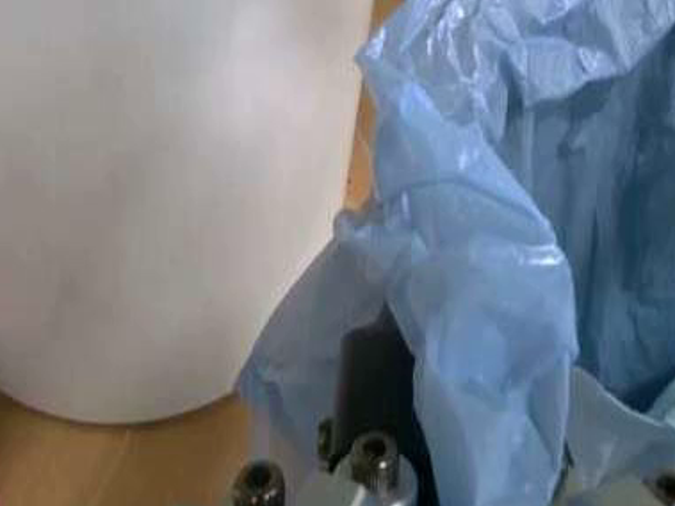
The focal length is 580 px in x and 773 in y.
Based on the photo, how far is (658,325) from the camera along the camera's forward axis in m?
0.19

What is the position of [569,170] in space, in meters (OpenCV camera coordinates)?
(0.064, -0.017, 0.158)

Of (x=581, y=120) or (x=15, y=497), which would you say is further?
(x=15, y=497)

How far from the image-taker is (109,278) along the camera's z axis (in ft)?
1.09

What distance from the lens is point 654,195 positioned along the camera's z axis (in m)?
0.17

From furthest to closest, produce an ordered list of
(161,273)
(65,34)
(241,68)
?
(161,273)
(241,68)
(65,34)

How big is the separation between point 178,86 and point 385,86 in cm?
19.1

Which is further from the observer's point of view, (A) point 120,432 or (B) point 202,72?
(A) point 120,432

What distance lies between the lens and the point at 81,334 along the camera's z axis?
36.0 cm

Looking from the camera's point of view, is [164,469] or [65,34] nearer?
[65,34]

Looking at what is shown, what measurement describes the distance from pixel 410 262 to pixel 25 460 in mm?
396

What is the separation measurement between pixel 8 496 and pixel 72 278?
5.69 inches

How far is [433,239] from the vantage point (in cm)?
9.5

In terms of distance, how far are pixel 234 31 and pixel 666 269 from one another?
0.19 m

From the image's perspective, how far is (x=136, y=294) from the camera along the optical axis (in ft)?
1.13

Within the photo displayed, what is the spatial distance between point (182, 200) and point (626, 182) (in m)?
0.22

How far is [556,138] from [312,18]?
0.18 m

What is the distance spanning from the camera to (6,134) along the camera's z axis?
27.1 centimetres

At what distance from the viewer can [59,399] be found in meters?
0.40

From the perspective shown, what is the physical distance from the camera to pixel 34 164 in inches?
11.12

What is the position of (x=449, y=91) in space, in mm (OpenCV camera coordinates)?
(21, -22, 107)

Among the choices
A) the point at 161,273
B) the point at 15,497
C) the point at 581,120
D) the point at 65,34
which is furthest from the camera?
the point at 15,497

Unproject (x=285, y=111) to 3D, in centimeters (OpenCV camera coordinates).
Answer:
(-2.7, -5.6, 31.9)
